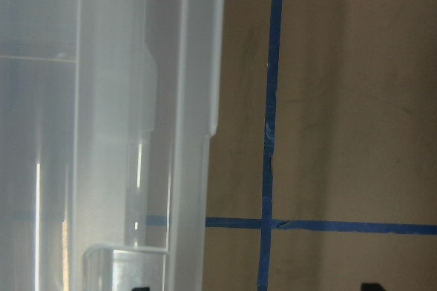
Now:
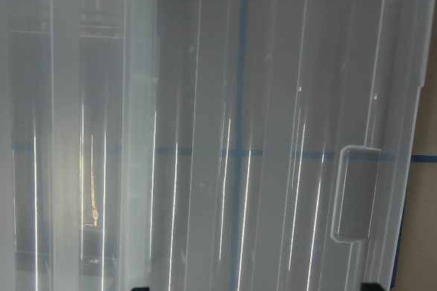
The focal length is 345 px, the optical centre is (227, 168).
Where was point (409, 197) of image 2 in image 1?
out of view
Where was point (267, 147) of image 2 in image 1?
[308, 215]
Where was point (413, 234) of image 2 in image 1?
out of view
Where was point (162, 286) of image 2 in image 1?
out of view
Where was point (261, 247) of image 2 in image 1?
out of view
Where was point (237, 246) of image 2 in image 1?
out of view
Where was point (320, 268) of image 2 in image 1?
out of view
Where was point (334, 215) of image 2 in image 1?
out of view
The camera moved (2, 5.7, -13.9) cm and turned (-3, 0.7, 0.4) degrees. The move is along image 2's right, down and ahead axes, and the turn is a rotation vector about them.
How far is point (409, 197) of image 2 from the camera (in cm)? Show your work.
In image 1: out of view, so can't triangulate
Estimated depth ≈ 49.5 cm
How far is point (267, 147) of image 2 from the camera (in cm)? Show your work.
In image 1: (308, 215)
Lens distortion: small
Without the rotation = (308, 215) rotated by (3, -0.7, -0.4) degrees = (303, 196)
Disparity in y = 196 − 147 = 49 px
Pixels from centre = 196 − 168 = 28 px
Depth = (focal length × move down − pixels from centre × move ahead) / disparity = (345 × 5.7 − 28 × (-13.9)) / 49 = (1966.5 − (-389.2)) / 49 = 2355.7 / 49 = 48.1 cm
